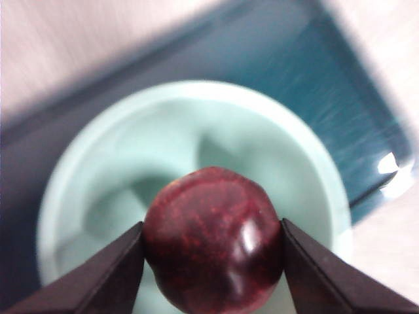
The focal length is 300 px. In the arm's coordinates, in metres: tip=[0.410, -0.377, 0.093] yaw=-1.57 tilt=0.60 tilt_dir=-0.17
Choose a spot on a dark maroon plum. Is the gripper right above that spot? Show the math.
Dark maroon plum: pixel (214, 240)
Going straight down, the gripper lands at: (217, 228)
Error right in the image ~ -0.004 m
Error up in the image ~ -0.004 m
Image right, in the arm's axes = (cos(yaw), sin(yaw)) = (cos(-1.57), sin(-1.57)) = (0.001, -1.000)
Image up, in the arm's axes = (-sin(yaw), cos(yaw)) = (1.000, 0.001)
Move = error right * image right + error up * image up = -0.004 * (0.001, -1.000) + (-0.004) * (1.000, 0.001) = (-0.004, 0.004) m
Target = tip + move = (0.410, -0.377) + (-0.004, 0.004) = (0.406, -0.373) m
Length of the move = sqrt((-0.004)**2 + 0.004**2) = 0.006 m
Lined up (within 0.02 m)? 0.006 < 0.02, so yes
